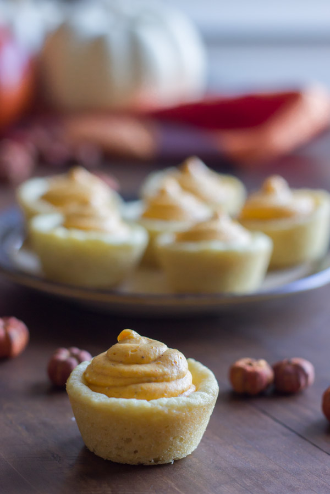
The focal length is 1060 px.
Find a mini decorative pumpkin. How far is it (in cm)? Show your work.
Pixel: (65, 364)
Opposite edges: (49, 379), (81, 349)
Size in the image = sqrt((81 - 49)**2 + (379 - 349)**2) = 44 px
Real size ~ 1.5 cm
Depth = focal length * real size / size in the image = 1060 * 1.5 / 44 = 36.1 cm
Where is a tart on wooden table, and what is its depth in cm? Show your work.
Pixel: (141, 402)
Opposite edges: (69, 396), (213, 406)
Size in the image = sqrt((213 - 69)**2 + (406 - 396)**2) = 144 px
Real size ~ 4.4 cm
Depth = focal length * real size / size in the image = 1060 * 4.4 / 144 = 32.4 cm
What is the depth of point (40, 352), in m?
0.40
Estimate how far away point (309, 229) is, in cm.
49.4
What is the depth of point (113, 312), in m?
0.42
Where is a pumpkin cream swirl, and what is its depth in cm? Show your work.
Pixel: (139, 370)
Opposite edges: (87, 368), (190, 373)
Size in the image = sqrt((190 - 87)**2 + (373 - 368)**2) = 103 px
Real size ~ 3.2 cm
Depth = focal length * real size / size in the image = 1060 * 3.2 / 103 = 32.9 cm
